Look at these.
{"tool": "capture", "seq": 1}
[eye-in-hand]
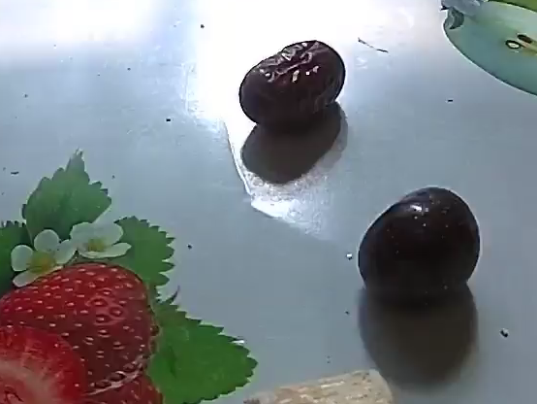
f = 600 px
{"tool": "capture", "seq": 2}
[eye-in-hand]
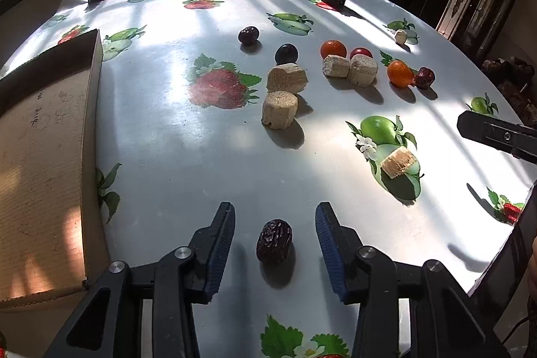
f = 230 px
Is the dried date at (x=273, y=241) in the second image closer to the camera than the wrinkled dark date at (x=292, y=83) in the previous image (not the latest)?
yes

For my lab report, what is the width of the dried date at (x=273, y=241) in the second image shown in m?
0.018 m

